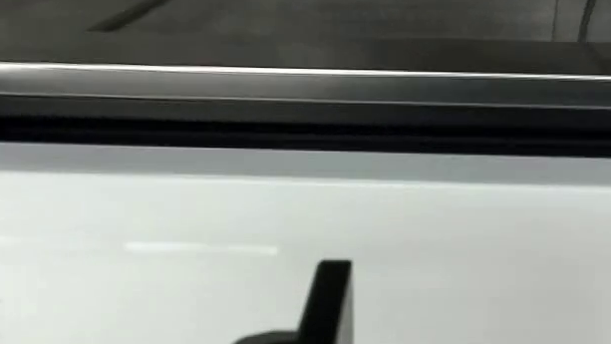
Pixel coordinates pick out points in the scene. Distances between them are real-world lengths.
(1) Work out how far pixel x=55, y=83 is from pixel x=153, y=154. Roughly is fine. Answer in a sentence.
Solution: The distance from pixel x=55, y=83 to pixel x=153, y=154 is 7cm.
(2) what depth is the white counter at x=463, y=238 at
Roughly is fine. Answer in a sentence.
Solution: From where the picture was taken, the white counter at x=463, y=238 is about 37cm away.
(3) Does pixel x=165, y=226 lie beyond 73cm of the camera?
Solution: no
(4) Say the depth of pixel x=372, y=58. Roughly is fine. Answer in a sentence.
Solution: Measured from the camera, pixel x=372, y=58 is 41cm away.
(5) How far does pixel x=96, y=213 lie from the point of view of this shot? Roughly is fine. Answer in a sentence.
Solution: Measured from the camera, pixel x=96, y=213 is 39cm away.
(6) quick q: pixel x=153, y=154 under 90cm from the cam?
Solution: yes
(7) Distance, pixel x=372, y=58 to the white counter at x=463, y=238? Roughly is fine. Answer in a sentence.
Solution: The Euclidean distance from pixel x=372, y=58 to the white counter at x=463, y=238 measures 12cm.
